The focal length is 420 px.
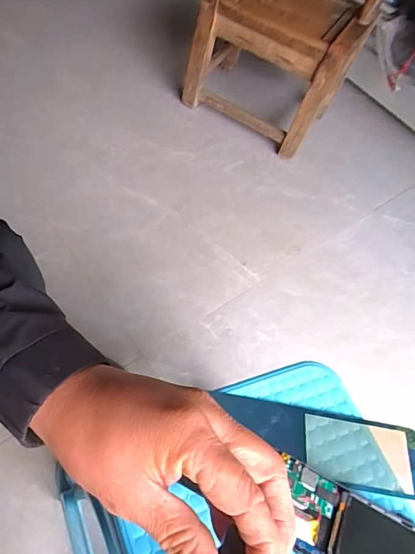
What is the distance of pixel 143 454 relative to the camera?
0.672ft

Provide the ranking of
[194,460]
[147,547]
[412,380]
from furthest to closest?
[412,380] > [147,547] > [194,460]

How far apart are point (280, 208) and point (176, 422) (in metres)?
1.057

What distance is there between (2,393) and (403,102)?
139.8 cm

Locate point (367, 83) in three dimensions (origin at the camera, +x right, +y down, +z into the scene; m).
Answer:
(0.477, -0.599, 1.423)

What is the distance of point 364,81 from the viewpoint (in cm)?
142.5

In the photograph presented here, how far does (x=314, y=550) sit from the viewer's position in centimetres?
37.1

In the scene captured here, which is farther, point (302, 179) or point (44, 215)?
point (302, 179)

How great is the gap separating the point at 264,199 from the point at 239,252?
0.666 ft

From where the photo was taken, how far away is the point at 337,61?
39.91 inches

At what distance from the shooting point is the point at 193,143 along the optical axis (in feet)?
4.189

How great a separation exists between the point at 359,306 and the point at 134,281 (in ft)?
1.808

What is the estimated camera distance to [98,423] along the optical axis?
0.210 meters

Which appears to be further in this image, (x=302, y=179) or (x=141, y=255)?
(x=302, y=179)

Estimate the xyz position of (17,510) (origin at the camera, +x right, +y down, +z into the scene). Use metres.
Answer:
(-0.338, 0.413, 0.698)

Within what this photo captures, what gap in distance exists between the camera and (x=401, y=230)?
1.253 metres

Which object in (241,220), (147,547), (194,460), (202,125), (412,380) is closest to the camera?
(194,460)

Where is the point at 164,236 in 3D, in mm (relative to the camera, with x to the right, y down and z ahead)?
(-116, -104, 1084)

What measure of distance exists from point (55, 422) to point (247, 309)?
2.692 ft

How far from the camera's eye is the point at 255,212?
3.914 feet

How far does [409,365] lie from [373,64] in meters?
0.915

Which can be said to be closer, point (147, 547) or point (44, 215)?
point (147, 547)

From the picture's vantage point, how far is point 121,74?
1.375 m
